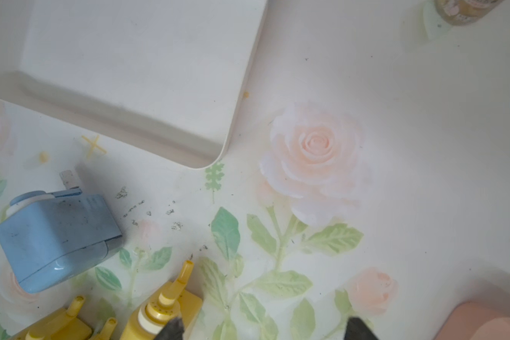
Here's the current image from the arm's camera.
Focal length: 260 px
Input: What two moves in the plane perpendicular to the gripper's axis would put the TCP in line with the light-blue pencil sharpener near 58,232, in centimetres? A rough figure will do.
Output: 18 centimetres left and 5 centimetres down
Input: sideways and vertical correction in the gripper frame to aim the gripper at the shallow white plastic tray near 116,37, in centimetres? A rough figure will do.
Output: 16 centimetres left and 9 centimetres up
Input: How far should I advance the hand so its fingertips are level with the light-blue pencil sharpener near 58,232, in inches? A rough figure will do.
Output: about 4 inches
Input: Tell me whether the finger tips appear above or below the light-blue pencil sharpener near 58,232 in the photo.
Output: below
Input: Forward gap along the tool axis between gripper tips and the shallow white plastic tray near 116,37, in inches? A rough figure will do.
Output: about 10 inches
